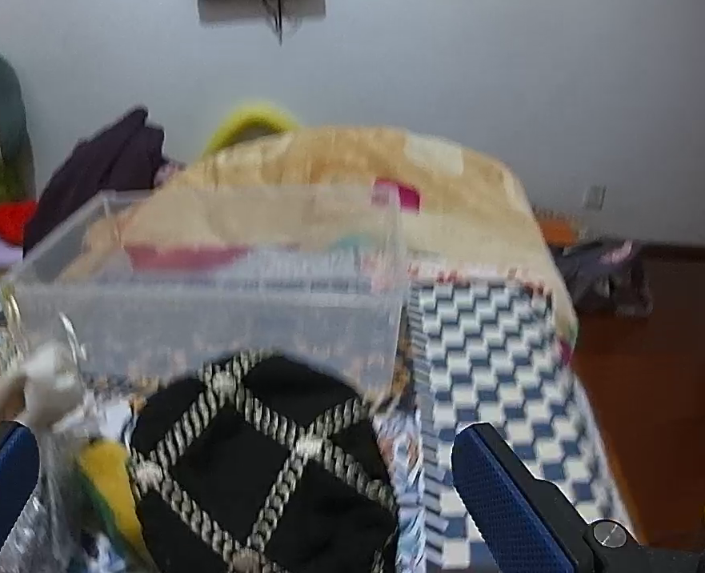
The surface at <202, 108> has a depth from the camera of 1.59 m.
The camera is separated from the surface at <126, 152> by 0.96 m.
The distance between the lens and the surface at <330, 26> is 1.47 m.
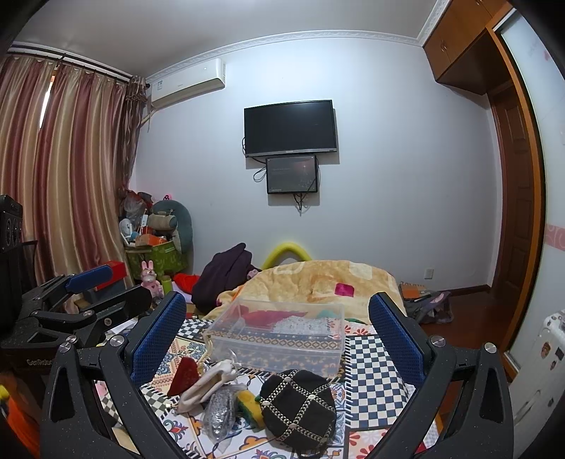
The surface at <379, 235> has a depth from the camera of 1.65 m.
The camera is separated from the surface at <148, 139> by 1.94 m.
The distance between the lens and the surface at <380, 158> is 1.54 m.
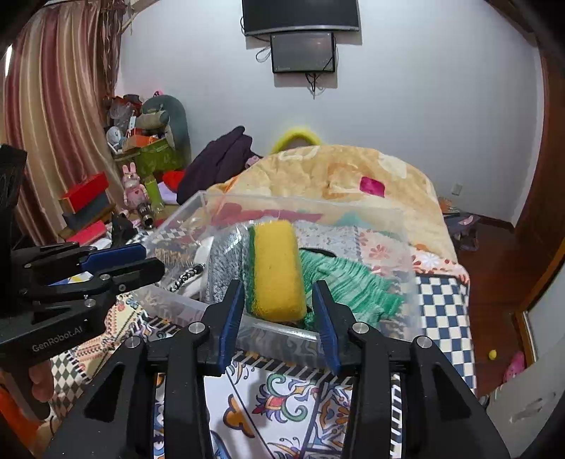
The surface at <316, 138> has a depth from the camera of 1.39 m.
The camera is separated from the surface at <346, 136> by 1.33 m.
The distance between the lens and the surface at <398, 226> is 0.20 m.
